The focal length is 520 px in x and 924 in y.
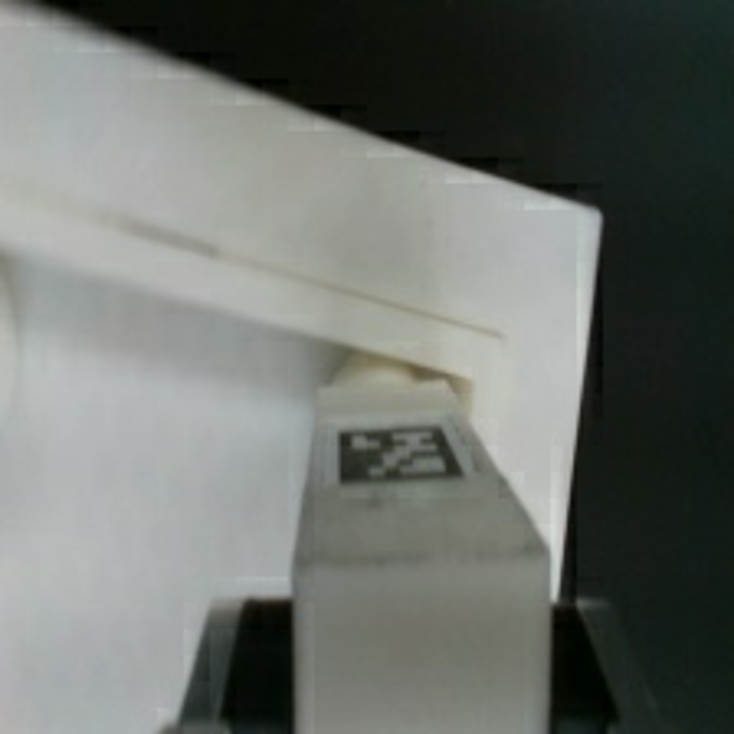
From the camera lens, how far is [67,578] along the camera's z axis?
150mm

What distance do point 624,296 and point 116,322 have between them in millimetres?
148

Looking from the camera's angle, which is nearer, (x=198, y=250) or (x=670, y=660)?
(x=198, y=250)

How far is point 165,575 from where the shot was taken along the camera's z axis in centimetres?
15.2

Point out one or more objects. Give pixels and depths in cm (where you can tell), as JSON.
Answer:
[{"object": "tray", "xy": [231, 362], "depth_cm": 14.8}, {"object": "leg", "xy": [407, 525]}]

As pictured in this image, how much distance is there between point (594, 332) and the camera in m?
0.157

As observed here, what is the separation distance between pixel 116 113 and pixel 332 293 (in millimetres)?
53

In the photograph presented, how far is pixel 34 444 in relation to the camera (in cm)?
14.6

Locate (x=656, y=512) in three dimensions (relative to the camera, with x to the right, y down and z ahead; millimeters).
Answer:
(90, 27, 165)

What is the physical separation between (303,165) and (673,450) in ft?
0.414

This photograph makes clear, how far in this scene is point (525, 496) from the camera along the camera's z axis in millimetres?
130

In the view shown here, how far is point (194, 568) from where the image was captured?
0.153 m

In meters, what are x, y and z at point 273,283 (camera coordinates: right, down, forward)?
(-0.023, -0.010, 0.121)

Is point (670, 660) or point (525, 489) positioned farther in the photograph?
point (670, 660)

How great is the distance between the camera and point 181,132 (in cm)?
11.6

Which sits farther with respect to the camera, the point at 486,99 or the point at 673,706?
the point at 673,706

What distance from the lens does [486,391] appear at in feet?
0.416

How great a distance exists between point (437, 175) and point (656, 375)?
0.087 meters
